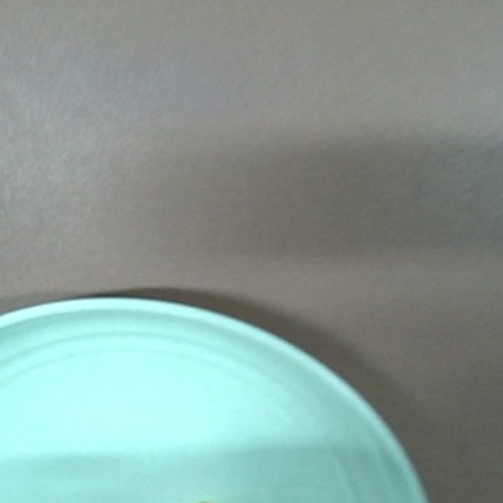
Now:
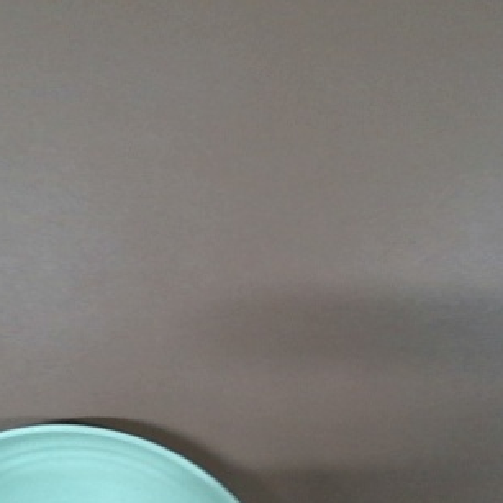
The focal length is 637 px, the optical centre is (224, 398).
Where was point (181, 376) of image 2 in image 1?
[269, 219]
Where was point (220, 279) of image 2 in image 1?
[330, 57]
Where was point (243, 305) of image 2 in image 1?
[365, 100]
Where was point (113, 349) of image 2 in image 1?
[167, 182]
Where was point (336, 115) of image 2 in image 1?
out of view
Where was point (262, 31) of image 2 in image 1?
out of view
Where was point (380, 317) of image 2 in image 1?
out of view
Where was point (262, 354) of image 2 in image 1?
[395, 180]
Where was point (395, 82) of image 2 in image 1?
out of view
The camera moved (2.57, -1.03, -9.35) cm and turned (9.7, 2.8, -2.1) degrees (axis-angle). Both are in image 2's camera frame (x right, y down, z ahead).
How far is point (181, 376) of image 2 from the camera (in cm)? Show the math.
Same point in image 1: (269, 219)
Lens distortion: small
Corrected for the turn = (269, 219) rotated by (-9.7, -2.8, 2.1) degrees = (241, 333)
Shift in x = 241 − 181 = 60 px
Pixels from centre = 241 − 224 = 17 px
Depth = (focal length × move right − pixels from centre × move ahead) / shift = (637 × 2.57 − 17 × (-9.35)) / 60 = (1637.09 − (-158.95)) / 60 = 1796.04 / 60 = 29.9 cm
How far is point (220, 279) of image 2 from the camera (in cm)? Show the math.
Same point in image 1: (330, 57)
Lens distortion: small
Corrected for the turn = (330, 57) rotated by (-9.7, -2.8, 2.1) degrees = (301, 190)
Shift in y = 190 − 279 = -89 px
Pixels from centre = 190 − 398 = -208 px
Depth = (focal length × move down − pixels from centre × move ahead) / shift = (637 × (-1.03) − (-208) × (-9.35)) / (-89) = (-656.11 − 1944.8) / (-89) = -2600.91 / (-89) = 29.2 cm
